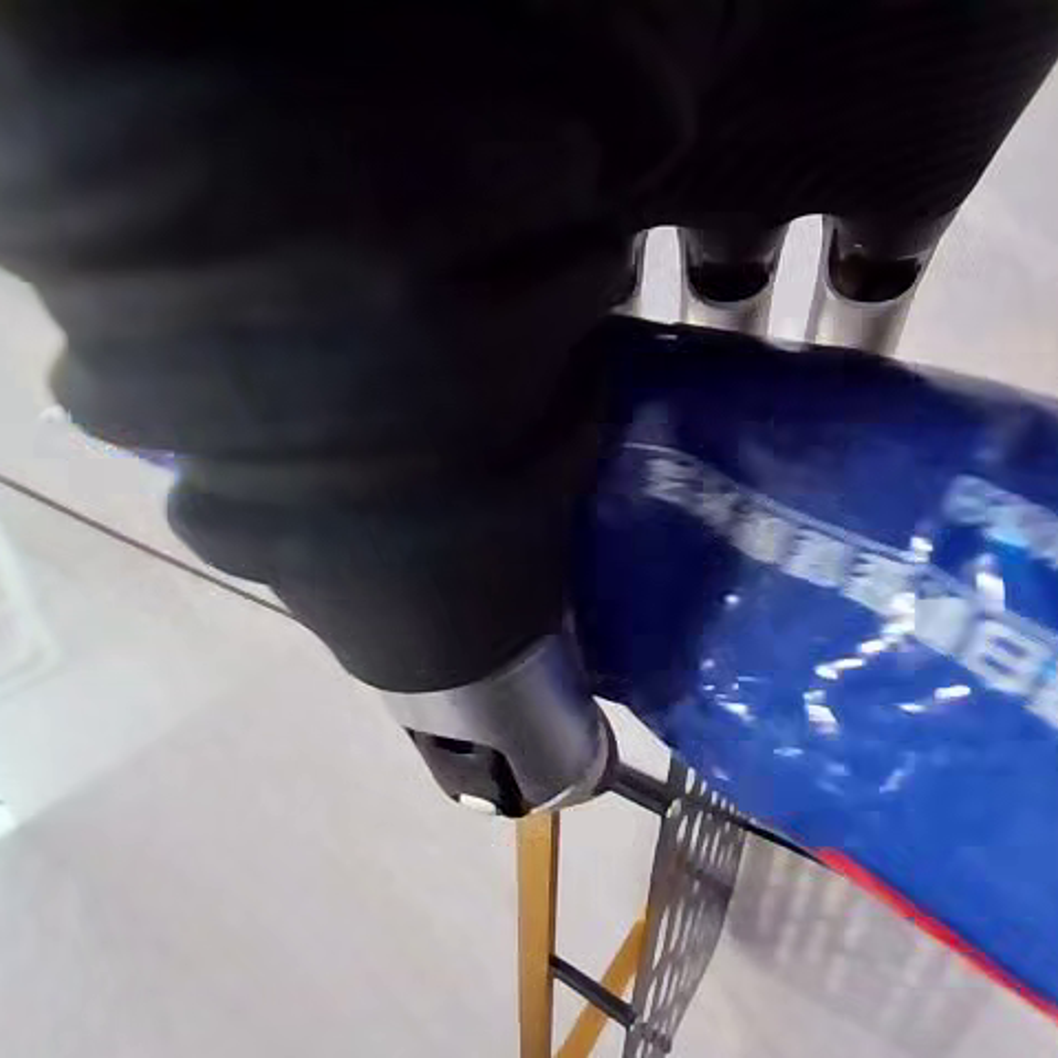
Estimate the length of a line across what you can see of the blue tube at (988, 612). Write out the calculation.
Real span: about 6.0 cm
Edges: (935, 933), (1026, 392)
Span in the image = sqrt((1026 - 935)^2 + (933 - 392)^2) = 549 px
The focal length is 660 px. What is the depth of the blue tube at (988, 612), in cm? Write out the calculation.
Depth = focal length * real span / span in the image = 660 * 6.0 / 549 = 7.2 cm
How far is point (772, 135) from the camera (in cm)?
6.8
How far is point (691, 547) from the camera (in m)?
0.08
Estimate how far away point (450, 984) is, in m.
0.52
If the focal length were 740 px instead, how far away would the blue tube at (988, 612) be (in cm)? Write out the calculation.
Depth = focal length * real span / span in the image = 740 * 6.0 / 549 = 8.1 cm
